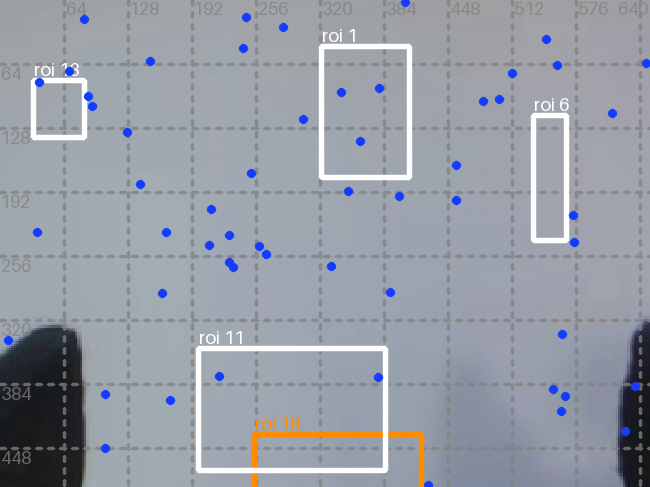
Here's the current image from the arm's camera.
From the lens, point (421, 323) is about 359 millimetres away.
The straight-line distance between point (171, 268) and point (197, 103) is 80 millimetres.
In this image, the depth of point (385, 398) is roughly 344 millimetres.
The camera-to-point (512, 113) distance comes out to 408 millimetres.
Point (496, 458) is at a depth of 334 millimetres.
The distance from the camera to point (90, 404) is 345 millimetres.
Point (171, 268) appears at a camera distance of 372 millimetres.
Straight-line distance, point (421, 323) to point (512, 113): 107 millimetres.
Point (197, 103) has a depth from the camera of 412 millimetres.
